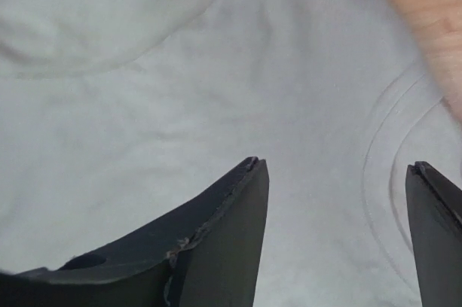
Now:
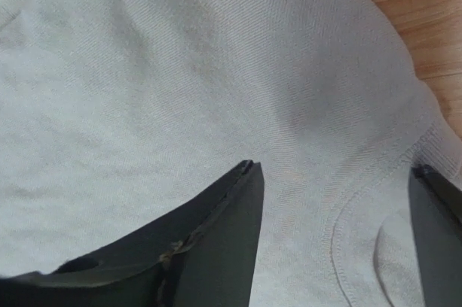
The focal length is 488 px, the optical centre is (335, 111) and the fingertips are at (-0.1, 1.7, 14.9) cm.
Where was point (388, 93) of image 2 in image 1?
[403, 66]
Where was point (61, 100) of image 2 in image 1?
[213, 65]
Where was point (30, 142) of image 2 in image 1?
[181, 96]
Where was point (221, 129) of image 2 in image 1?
[305, 86]
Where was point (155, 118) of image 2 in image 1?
[265, 78]
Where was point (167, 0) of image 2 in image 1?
[291, 5]
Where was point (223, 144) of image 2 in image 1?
[304, 97]
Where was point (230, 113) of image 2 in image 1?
[309, 79]
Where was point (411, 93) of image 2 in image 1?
[416, 67]
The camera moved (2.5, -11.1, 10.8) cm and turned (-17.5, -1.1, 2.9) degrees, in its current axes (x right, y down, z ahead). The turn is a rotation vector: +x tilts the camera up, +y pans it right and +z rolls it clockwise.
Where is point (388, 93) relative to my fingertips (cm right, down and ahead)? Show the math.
In image 1: (403, 66)
Lens distortion: small
Corrected for the turn = (403, 66) rotated by (17.5, 1.1, -2.9) degrees = (412, -98)
Disparity in y = -98 - 93 = -191 px
Pixels from centre = -98 - 111 = -209 px
Depth = (focal length · move down - pixels from centre · move ahead) / disparity = (488 · (-11.1) - (-209) · 10.8) / (-191) = (-5416.8 - (-2257.2)) / (-191) = -3159.6 / (-191) = 16.5 cm
Right of the camera = (x - centre x) · depth / focal length = (388 - 335) · 16.5 / 488 = 1.8 cm
Down from the camera = (y - centre y) · depth / focal length = (93 - 111) · 16.5 / 488 = -0.6 cm
Offset = (right, down, depth) - fingertips = (1.8, -0.6, 16.5) - (-0.1, 1.7, 14.9) = (1.9, -2.3, 1.6) cm
Is that point where the fingertips would close? no
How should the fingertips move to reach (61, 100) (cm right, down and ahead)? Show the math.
In image 1: (213, 65)
Lens distortion: small
Corrected for the turn = (213, 65) rotated by (17.5, 1.1, -2.9) degrees = (208, -88)
Disparity in y = -88 - 100 = -188 px
Pixels from centre = -88 - 111 = -199 px
Depth = (focal length · move down - pixels from centre · move ahead) / disparity = (488 · (-11.1) - (-199) · 10.8) / (-188) = (-5416.8 - (-2149.2)) / (-188) = -3267.6 / (-188) = 17.4 cm
Right of the camera = (x - centre x) · depth / focal length = (61 - 335) · 17.4 / 488 = -9.8 cm
Down from the camera = (y - centre y) · depth / focal length = (100 - 111) · 17.4 / 488 = -0.4 cm
Offset = (right, down, depth) - fingertips = (-9.8, -0.4, 17.4) - (-0.1, 1.7, 14.9) = (-9.7, -2.1, 2.5) cm
Is that point where the fingertips would close? no
